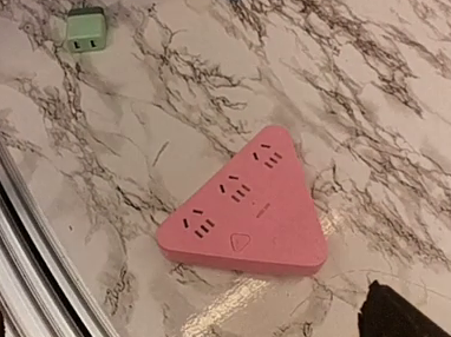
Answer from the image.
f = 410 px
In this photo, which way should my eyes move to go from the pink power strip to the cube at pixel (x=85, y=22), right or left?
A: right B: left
B: left
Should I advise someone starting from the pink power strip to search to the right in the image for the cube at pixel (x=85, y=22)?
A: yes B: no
B: no
